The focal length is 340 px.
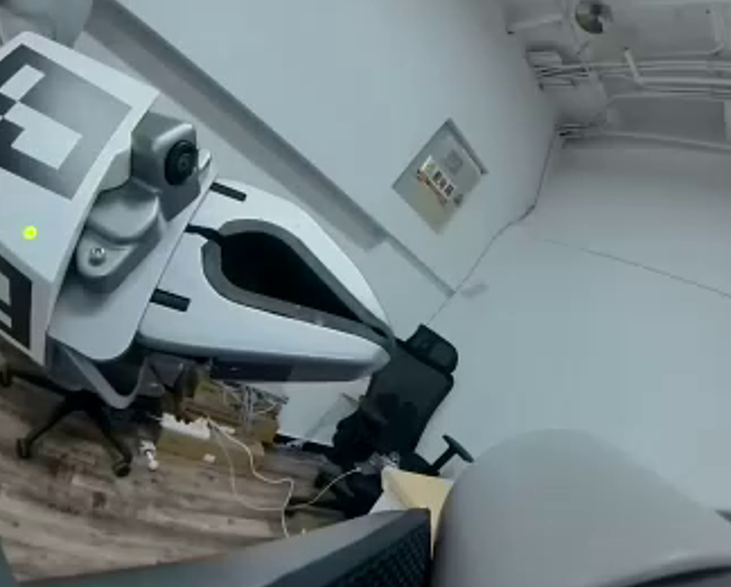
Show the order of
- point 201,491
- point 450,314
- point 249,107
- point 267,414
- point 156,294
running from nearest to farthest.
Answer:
1. point 156,294
2. point 201,491
3. point 249,107
4. point 267,414
5. point 450,314

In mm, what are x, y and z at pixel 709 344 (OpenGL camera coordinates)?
(1489, -172, -1005)

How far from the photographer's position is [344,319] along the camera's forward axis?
6.01 inches

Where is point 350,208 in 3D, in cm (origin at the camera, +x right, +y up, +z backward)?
(-8.3, 44.6, -182.8)

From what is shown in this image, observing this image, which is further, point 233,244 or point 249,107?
point 249,107

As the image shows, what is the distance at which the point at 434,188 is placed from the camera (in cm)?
195.7

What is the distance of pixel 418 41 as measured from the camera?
1.64 m

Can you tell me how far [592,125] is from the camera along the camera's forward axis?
1.94m

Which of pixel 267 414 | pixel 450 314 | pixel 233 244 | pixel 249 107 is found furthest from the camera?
pixel 450 314

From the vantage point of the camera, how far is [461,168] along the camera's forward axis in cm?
198.1

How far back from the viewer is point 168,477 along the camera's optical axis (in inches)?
49.15

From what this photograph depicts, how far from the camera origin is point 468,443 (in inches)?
65.31

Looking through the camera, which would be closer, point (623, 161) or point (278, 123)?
point (278, 123)

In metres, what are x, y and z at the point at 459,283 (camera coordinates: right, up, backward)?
(0.618, 0.077, -2.221)

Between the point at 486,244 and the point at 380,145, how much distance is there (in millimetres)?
975

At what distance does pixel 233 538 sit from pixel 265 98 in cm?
183.1

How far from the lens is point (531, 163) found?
2156 millimetres

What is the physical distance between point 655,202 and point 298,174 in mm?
1963

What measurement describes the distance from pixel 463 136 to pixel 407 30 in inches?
26.21

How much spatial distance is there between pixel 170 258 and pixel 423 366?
1.73m

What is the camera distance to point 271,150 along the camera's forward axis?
1.61 m

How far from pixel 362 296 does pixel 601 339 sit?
172.6 centimetres

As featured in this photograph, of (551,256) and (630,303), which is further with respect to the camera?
(551,256)
